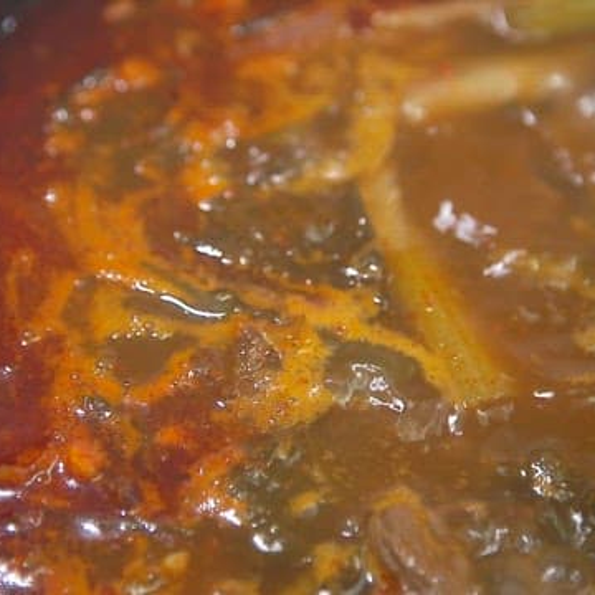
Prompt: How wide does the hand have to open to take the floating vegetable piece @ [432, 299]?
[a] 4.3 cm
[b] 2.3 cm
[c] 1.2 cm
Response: [c]

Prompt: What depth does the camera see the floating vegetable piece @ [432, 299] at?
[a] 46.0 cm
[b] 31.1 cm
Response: [a]

